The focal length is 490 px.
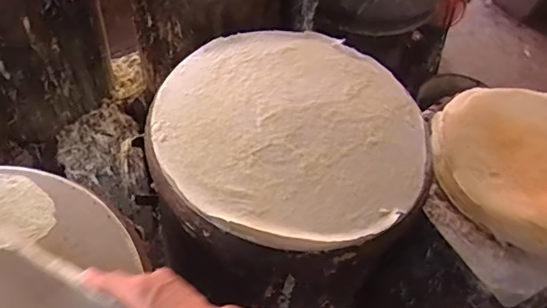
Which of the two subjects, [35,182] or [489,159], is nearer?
[35,182]

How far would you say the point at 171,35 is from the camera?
3.652 ft

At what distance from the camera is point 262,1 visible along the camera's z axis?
110.2cm

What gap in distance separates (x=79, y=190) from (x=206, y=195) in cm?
15.3

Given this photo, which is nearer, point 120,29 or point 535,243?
point 535,243

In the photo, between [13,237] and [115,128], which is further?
[115,128]

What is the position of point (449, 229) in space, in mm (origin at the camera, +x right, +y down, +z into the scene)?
(307, 133, 865)

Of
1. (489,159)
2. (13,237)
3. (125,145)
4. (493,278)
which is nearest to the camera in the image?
(13,237)

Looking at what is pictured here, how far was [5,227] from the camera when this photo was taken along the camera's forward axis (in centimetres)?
53.6

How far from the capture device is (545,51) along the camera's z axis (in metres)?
2.149

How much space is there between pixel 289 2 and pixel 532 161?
63.1 centimetres

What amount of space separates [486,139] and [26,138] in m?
1.030

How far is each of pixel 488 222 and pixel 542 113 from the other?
28.2cm

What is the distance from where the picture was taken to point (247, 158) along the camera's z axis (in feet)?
2.056

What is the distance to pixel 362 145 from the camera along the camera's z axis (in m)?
0.666

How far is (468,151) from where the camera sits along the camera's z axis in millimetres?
922

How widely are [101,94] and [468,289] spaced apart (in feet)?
3.141

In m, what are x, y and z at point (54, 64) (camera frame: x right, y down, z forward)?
(-0.479, -0.194, 1.065)

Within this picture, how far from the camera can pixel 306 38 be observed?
0.778 m

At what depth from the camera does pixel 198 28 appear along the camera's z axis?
108.0cm

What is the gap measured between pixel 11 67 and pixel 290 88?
0.667m

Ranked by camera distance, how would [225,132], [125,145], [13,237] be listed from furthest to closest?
1. [125,145]
2. [225,132]
3. [13,237]

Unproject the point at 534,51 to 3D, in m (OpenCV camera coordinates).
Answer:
(1.102, -0.430, 2.142)
